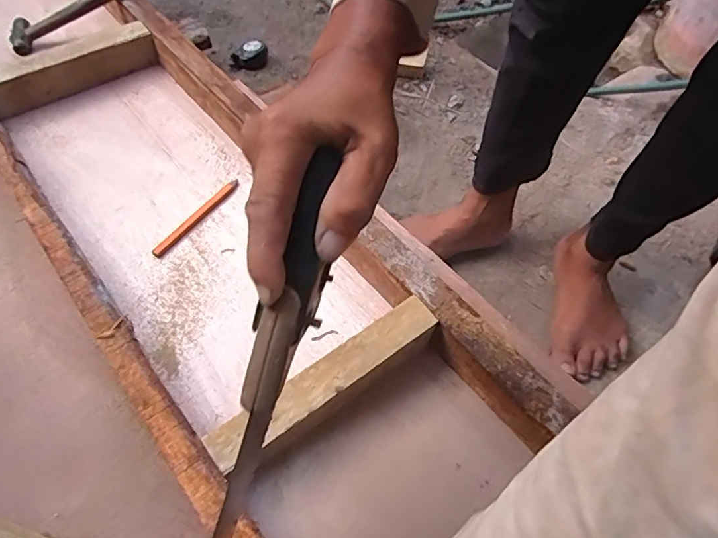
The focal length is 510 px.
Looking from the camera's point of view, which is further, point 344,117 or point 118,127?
point 118,127

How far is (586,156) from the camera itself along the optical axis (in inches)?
39.33

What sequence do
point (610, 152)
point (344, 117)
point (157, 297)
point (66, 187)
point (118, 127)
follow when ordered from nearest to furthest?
point (344, 117)
point (157, 297)
point (66, 187)
point (118, 127)
point (610, 152)

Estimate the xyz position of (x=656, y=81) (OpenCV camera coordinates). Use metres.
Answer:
(0.624, -0.396, 1.151)

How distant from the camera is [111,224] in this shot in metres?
0.596

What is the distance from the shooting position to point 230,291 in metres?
0.561

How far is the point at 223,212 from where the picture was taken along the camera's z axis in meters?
0.623

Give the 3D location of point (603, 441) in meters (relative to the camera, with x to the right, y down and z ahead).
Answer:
(0.095, 0.067, 0.208)

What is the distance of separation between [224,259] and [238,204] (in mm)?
84

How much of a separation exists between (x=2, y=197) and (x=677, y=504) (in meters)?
0.735

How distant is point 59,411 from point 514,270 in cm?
66.2

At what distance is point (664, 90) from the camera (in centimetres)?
110.8

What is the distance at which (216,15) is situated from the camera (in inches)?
48.35

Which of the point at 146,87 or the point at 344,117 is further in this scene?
the point at 146,87

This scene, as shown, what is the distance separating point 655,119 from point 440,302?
816 mm

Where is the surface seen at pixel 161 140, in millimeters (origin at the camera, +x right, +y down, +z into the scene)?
(-276, -179, 695)

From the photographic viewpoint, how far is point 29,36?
76.6 centimetres

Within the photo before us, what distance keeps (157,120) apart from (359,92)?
0.540 m

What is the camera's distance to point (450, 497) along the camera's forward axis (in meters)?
0.461

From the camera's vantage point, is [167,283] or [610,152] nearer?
[167,283]

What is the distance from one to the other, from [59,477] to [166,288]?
0.213m

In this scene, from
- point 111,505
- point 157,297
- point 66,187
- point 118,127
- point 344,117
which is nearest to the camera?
point 344,117

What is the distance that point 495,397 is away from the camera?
491 mm
